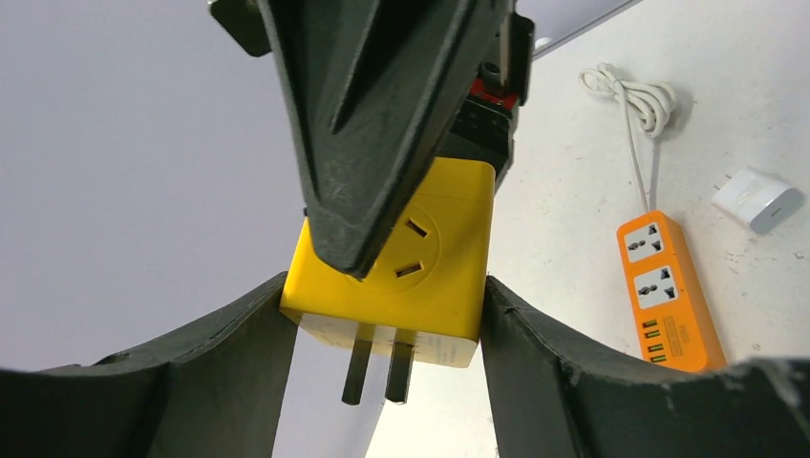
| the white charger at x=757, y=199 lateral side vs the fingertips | right |
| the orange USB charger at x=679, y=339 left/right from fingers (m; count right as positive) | +0.229 |
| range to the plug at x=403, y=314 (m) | 0.113 |
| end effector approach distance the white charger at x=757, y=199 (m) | 0.151 |
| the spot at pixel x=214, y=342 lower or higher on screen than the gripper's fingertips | lower |
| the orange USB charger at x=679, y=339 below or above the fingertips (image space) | below |
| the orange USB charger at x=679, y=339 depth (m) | 0.331 |
